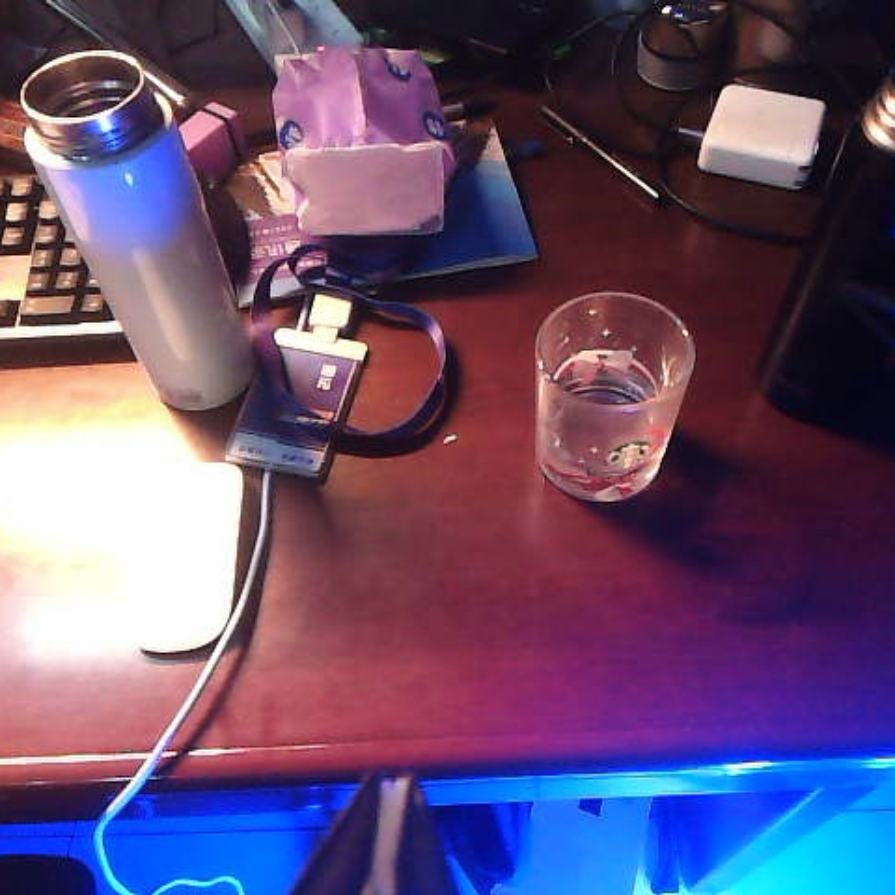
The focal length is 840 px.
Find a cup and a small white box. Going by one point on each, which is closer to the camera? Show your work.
Cup: pixel (614, 355), depth ≈ 45.8 cm
Small white box: pixel (763, 131), depth ≈ 61.8 cm
Compare the depths: 45.8 < 61.8
Closer: cup
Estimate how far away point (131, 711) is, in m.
0.42
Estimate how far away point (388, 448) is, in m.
0.50
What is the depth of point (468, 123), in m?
0.67
